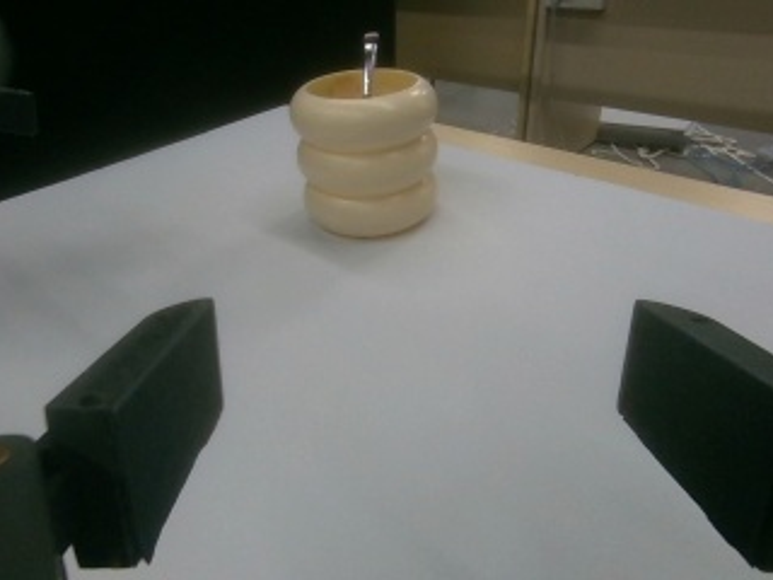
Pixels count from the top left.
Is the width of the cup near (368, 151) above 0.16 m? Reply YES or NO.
NO.

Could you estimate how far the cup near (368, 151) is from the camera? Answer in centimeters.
34.6

